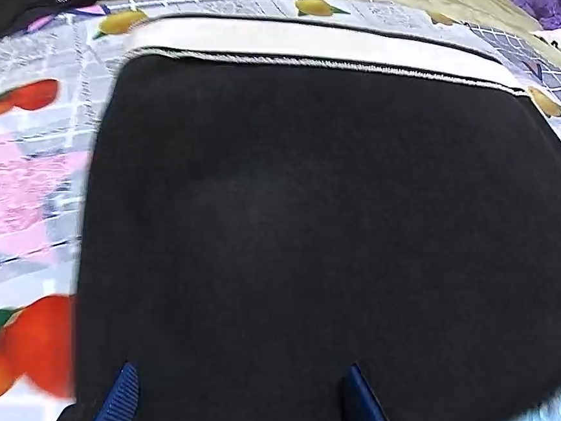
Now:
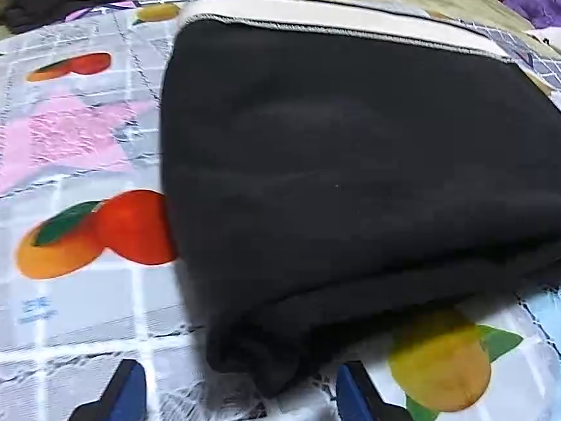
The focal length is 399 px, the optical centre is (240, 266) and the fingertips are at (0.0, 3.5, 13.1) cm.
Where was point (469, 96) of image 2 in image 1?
[463, 148]
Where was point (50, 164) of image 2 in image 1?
out of view
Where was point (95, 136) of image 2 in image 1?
[23, 207]
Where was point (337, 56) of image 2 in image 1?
[305, 98]
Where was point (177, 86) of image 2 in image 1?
[103, 151]
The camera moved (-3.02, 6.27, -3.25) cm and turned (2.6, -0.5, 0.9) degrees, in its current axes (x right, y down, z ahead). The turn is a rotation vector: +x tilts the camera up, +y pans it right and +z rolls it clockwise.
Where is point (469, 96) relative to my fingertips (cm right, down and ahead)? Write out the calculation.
In image 1: (463, 148)
Lens distortion: too large to triangulate
Estimated depth: about 23.2 cm
Right of the camera: about 16.4 cm
Down from the camera: about -12.2 cm
Offset = (right, down, depth) - fingertips = (16.4, -12.2, 23.2) - (0.0, 3.5, 13.1) = (16.4, -15.7, 10.1) cm
Between the fingers? no
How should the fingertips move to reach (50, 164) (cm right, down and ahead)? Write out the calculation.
In image 1: out of view, so can't triangulate
Estimated depth: about 22.3 cm
Right of the camera: about -11.8 cm
Down from the camera: about -6.4 cm
Offset = (right, down, depth) - fingertips = (-11.8, -6.4, 22.3) - (0.0, 3.5, 13.1) = (-11.8, -9.9, 9.2) cm
Between the fingers? no
